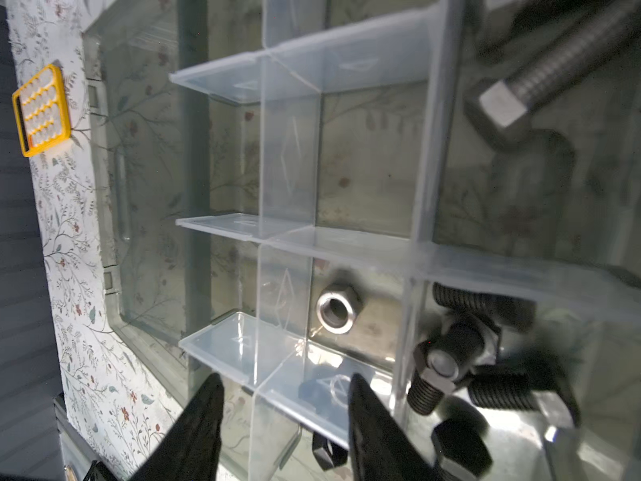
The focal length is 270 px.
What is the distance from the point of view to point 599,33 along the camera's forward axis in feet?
0.321

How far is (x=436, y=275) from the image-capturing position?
0.092 meters

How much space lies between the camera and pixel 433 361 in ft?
0.381

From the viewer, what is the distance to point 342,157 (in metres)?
0.157

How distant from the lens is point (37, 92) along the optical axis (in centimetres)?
30.7

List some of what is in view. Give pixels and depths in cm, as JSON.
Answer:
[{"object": "yellow calculator", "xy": [41, 110], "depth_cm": 31.0}, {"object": "silver nut", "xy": [339, 312], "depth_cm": 16.5}, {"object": "long silver screw", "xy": [539, 79], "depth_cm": 10.4}]

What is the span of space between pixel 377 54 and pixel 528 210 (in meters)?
0.087

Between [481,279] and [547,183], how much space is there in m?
0.062

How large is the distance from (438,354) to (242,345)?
11.1cm

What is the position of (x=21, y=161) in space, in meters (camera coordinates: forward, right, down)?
(0.428, -0.556, -0.137)

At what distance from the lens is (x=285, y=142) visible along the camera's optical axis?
126 millimetres

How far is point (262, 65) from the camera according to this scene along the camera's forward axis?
10.6cm

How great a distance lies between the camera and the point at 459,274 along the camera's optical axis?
93 mm

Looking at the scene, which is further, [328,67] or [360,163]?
[360,163]

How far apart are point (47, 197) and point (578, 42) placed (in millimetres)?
582

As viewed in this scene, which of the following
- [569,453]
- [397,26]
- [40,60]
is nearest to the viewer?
[397,26]

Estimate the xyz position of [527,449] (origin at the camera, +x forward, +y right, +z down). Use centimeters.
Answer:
(14.0, 9.4, 9.0)

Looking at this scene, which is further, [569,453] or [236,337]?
[236,337]
